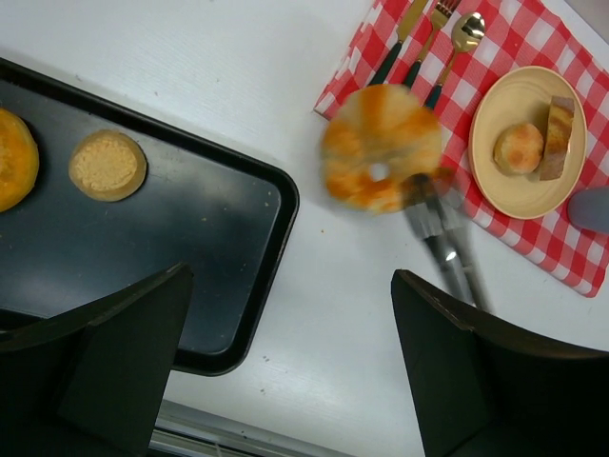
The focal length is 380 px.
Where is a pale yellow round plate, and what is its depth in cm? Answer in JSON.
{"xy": [519, 97], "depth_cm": 49.8}
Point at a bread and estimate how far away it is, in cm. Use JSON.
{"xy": [107, 167], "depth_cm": 34.1}
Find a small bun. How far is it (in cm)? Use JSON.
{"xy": [519, 147], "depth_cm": 47.2}
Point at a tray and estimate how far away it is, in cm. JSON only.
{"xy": [212, 208], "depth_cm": 41.0}
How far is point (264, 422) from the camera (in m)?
0.459
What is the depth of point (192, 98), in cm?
39.1
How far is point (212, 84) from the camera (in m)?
0.395
